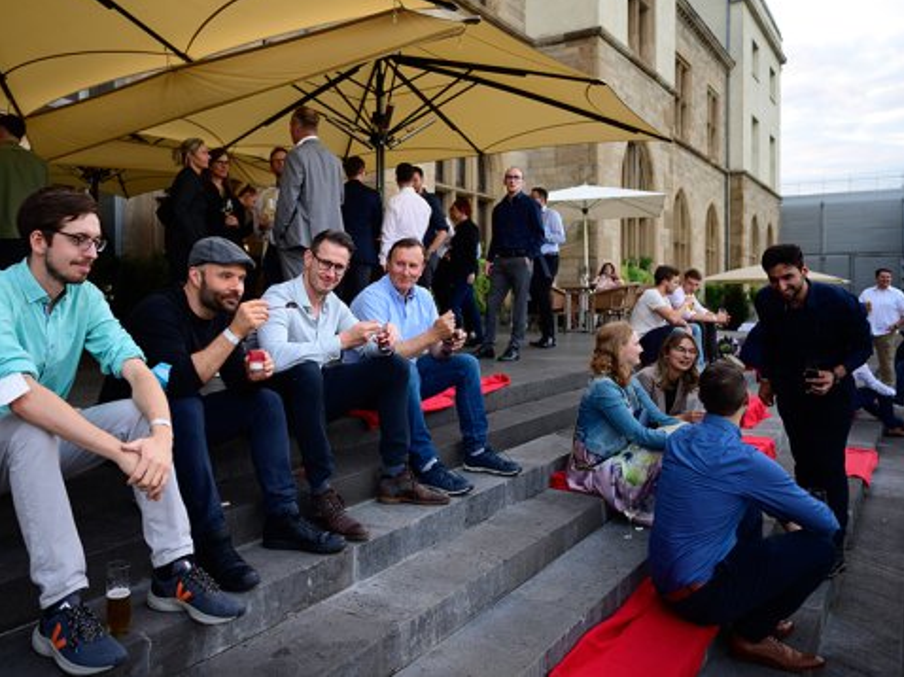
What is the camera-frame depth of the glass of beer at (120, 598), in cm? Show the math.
Edges: (117, 560), (119, 636)
Physical size across the view: about 22.4 cm
Size in pixels = sqrt((119 - 117)^2 + (636 - 560)^2) = 76 px
Focal length: about 750 px
Depth = focal length * physical size / size in pixels = 750 * 22.4 / 76 = 221.1 cm
